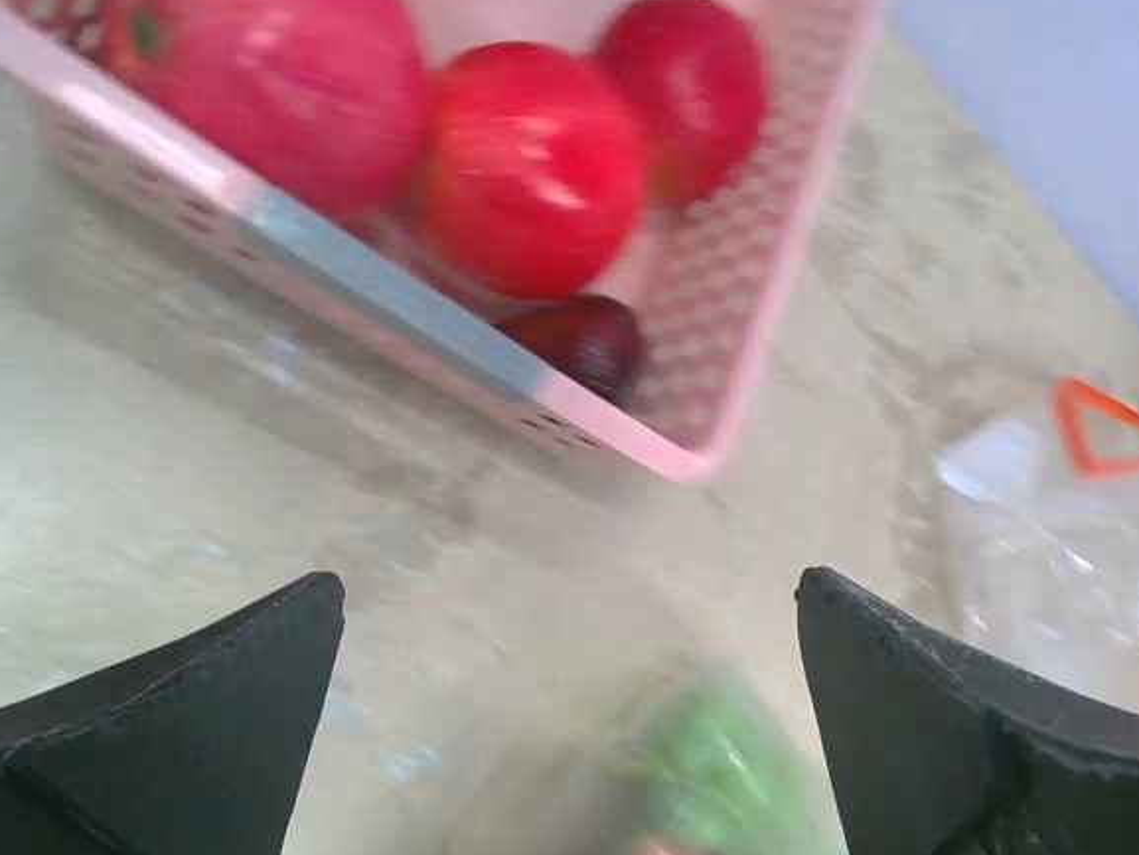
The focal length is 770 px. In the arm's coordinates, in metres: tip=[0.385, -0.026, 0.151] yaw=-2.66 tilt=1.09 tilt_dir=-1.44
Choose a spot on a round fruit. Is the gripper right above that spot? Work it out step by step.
Round fruit: pixel (531, 178)
Where the gripper would land: (369, 582)
Offset right in the picture ≈ 0.020 m
Offset up in the picture ≈ 0.115 m
Picture right, in the arm's axes = (cos(yaw), sin(yaw)) = (cos(-2.66), sin(-2.66)) = (-0.886, -0.463)
Picture up, in the arm's axes = (-sin(yaw), cos(yaw)) = (0.463, -0.886)
Move = offset right × picture right + offset up × picture up = 0.020 × (-0.886, -0.463) + 0.115 × (0.463, -0.886) = (0.036, -0.111) m
New position = tip + move = (0.385, -0.026) + (0.036, -0.111) = (0.421, -0.137) m
Length of the move = √(0.036² + (-0.111)²) = 0.117 m
Lined up (within 0.02 m)? 0.117 ≥ 0.02, so no
